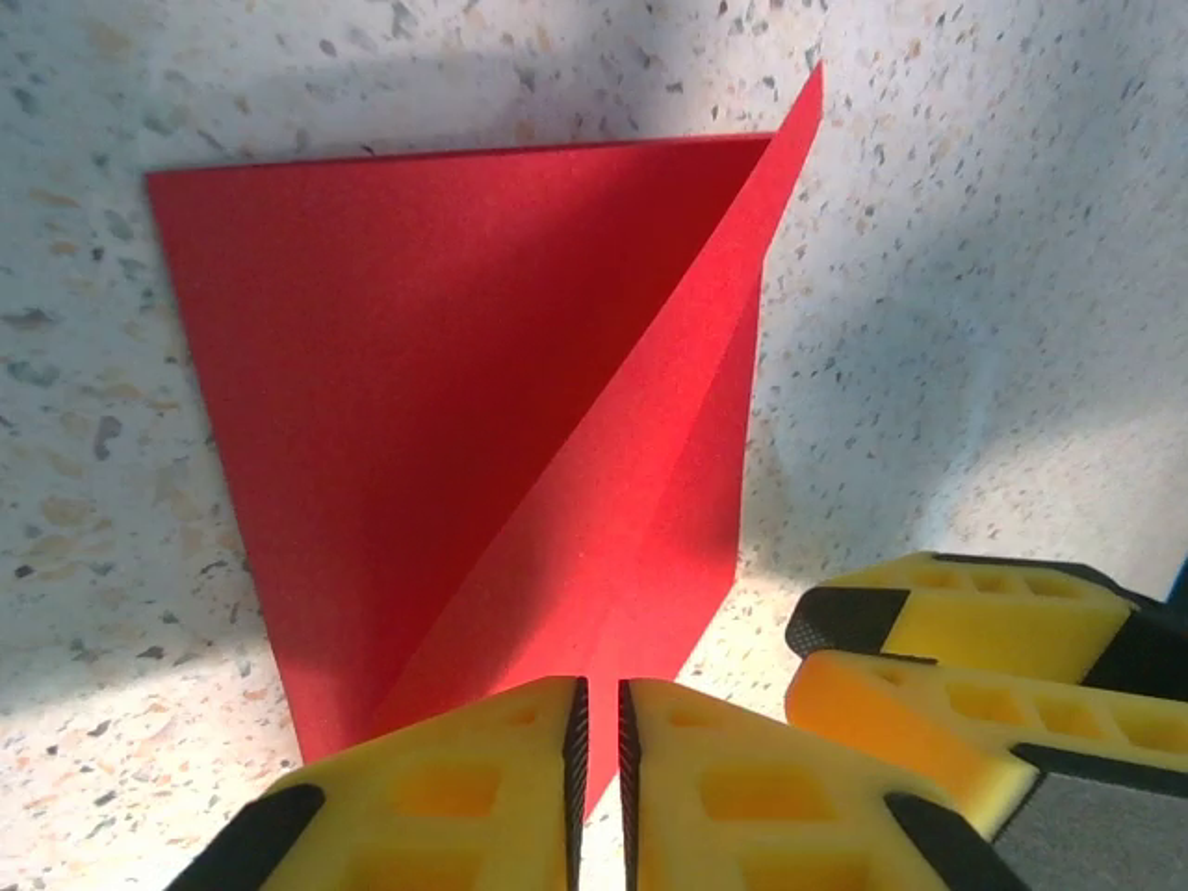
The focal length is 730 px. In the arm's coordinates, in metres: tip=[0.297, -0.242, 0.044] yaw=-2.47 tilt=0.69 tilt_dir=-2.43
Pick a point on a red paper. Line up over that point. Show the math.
Red paper: at (476, 362)
Spot straight below the gripper: (478, 592)
Gap right in the image ~ 0.004 m
Gap up in the image ~ 0.037 m
Image right, in the arm's axes = (cos(yaw), sin(yaw)) = (cos(-2.47), sin(-2.47)) = (-0.783, -0.622)
Image up, in the arm's axes = (-sin(yaw), cos(yaw)) = (0.622, -0.783)
Move = gap right * image right + gap up * image up = 0.004 * (-0.783, -0.622) + 0.037 * (0.622, -0.783) = (0.020, -0.031) m
New position = tip + move = (0.297, -0.242) + (0.020, -0.031) = (0.317, -0.273) m
Length of the move = sqrt(0.020**2 + (-0.031)**2) = 0.037 m
Lined up already (within 0.02 m)? 0.037 >= 0.02, so no
